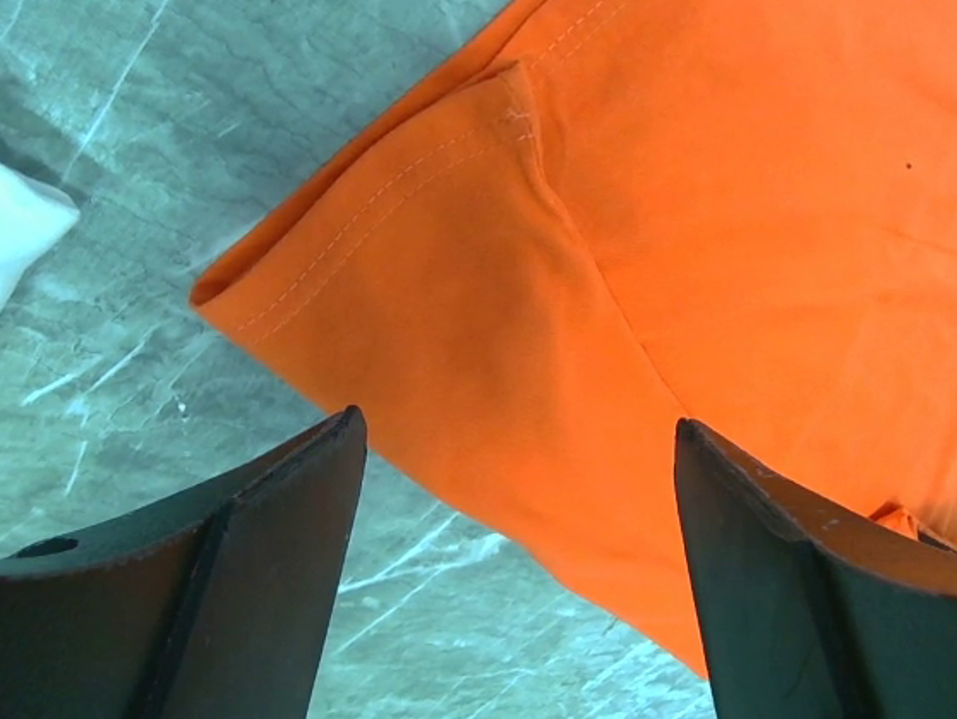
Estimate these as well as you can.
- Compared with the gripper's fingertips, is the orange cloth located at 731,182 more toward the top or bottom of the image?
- The orange cloth located at 731,182 is closer to the top edge than the gripper's fingertips.
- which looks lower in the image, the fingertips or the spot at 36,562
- In the image, the spot at 36,562 appears lower than the fingertips.
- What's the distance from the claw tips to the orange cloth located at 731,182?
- Looks like 15.6 cm.
